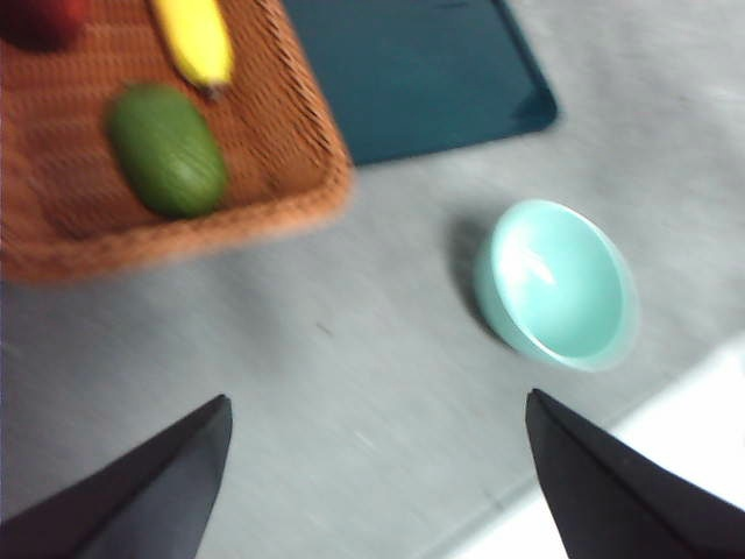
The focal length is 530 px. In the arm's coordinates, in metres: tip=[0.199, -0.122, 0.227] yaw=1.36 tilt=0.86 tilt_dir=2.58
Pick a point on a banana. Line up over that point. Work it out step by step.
Banana: pixel (196, 39)
Where the gripper would land: (245, 477)
Error right in the image: about -0.065 m
Error up in the image: about 0.247 m
Image right, in the arm's axes = (cos(yaw), sin(yaw)) = (cos(1.36), sin(1.36)) = (0.209, 0.978)
Image up, in the arm's axes = (-sin(yaw), cos(yaw)) = (-0.978, 0.209)
Move = error right * image right + error up * image up = -0.065 * (0.209, 0.978) + 0.247 * (-0.978, 0.209) = (-0.255, -0.012) m
Goal = tip + move = (0.199, -0.122) + (-0.255, -0.012) = (-0.056, -0.134) m
Length of the move = sqrt((-0.255)^2 + (-0.012)^2) = 0.255 m
Lined up before the move (within 0.02 m)? 0.255 >= 0.02, so no
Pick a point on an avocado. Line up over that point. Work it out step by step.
Avocado: pixel (169, 149)
Where the gripper would land: (245, 477)
Error right in the image: about -0.066 m
Error up in the image: about 0.152 m
Image right, in the arm's axes = (cos(yaw), sin(yaw)) = (cos(1.36), sin(1.36)) = (0.209, 0.978)
Image up, in the arm's axes = (-sin(yaw), cos(yaw)) = (-0.978, 0.209)
Move = error right * image right + error up * image up = -0.066 * (0.209, 0.978) + 0.152 * (-0.978, 0.209) = (-0.162, -0.033) m
Goal = tip + move = (0.199, -0.122) + (-0.162, -0.033) = (0.037, -0.155) m
Length of the move = sqrt((-0.162)^2 + (-0.033)^2) = 0.165 m
Lined up before the move (within 0.02 m)? 0.165 >= 0.02, so no
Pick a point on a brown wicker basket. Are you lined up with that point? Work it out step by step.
Brown wicker basket: pixel (314, 140)
Where the gripper would land: (245, 477)
Error right in the image: about 0.012 m
Error up in the image: about 0.191 m
Image right, in the arm's axes = (cos(yaw), sin(yaw)) = (cos(1.36), sin(1.36)) = (0.209, 0.978)
Image up, in the arm's axes = (-sin(yaw), cos(yaw)) = (-0.978, 0.209)
Move = error right * image right + error up * image up = 0.012 * (0.209, 0.978) + 0.191 * (-0.978, 0.209) = (-0.184, 0.052) m
Goal = tip + move = (0.199, -0.122) + (-0.184, 0.052) = (0.015, -0.070) m
Length of the move = sqrt((-0.184)^2 + 0.052^2) = 0.191 m
Lined up (within 0.02 m)? 0.191 >= 0.02, so no
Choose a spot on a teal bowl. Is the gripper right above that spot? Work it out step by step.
Teal bowl: pixel (557, 283)
Where the gripper would land: (245, 477)
Error right in the image: about 0.236 m
Error up in the image: about 0.155 m
Image right, in the arm's axes = (cos(yaw), sin(yaw)) = (cos(1.36), sin(1.36)) = (0.209, 0.978)
Image up, in the arm's axes = (-sin(yaw), cos(yaw)) = (-0.978, 0.209)
Move = error right * image right + error up * image up = 0.236 * (0.209, 0.978) + 0.155 * (-0.978, 0.209) = (-0.102, 0.263) m
Goal = tip + move = (0.199, -0.122) + (-0.102, 0.263) = (0.097, 0.141) m
Length of the move = sqrt((-0.102)^2 + 0.263^2) = 0.282 m
Lined up (within 0.02 m)? 0.282 >= 0.02, so no
